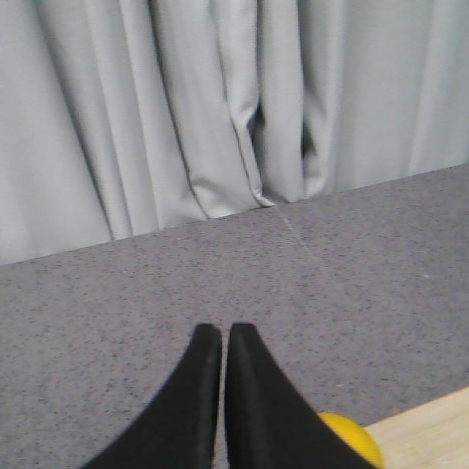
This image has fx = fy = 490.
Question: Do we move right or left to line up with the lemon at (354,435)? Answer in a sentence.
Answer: The side of the gripper that the lemon at (354,435) is on is the right.

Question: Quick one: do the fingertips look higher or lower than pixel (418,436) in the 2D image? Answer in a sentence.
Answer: In the 2D image, the fingertips appear higher than pixel (418,436).

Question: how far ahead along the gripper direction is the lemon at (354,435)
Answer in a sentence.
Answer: Counting only the direction the gripper points, the lemon at (354,435) is ahead of the jaw tips by 11.9 cm.

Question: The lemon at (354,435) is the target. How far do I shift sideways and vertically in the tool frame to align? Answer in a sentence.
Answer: It's 7.4 cm right and 13.9 cm down in the gripper's frame.

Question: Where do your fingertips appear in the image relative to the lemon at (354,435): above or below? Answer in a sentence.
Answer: In the image, the fingertips are above the lemon at (354,435).

